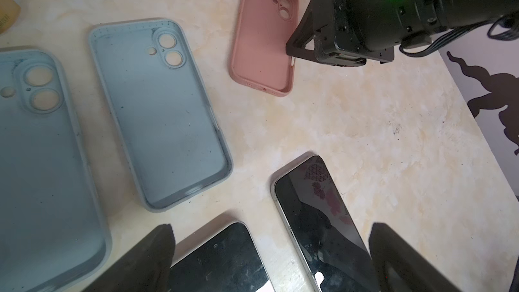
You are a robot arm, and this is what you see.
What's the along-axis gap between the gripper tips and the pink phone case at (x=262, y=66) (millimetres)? about 184 millimetres
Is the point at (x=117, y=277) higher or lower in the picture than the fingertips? lower
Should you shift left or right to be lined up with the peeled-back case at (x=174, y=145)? left
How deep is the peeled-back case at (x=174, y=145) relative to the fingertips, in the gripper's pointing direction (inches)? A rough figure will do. about 4 inches
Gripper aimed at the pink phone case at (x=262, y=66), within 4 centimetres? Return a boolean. true
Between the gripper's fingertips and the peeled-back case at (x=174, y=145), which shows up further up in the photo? the peeled-back case at (x=174, y=145)
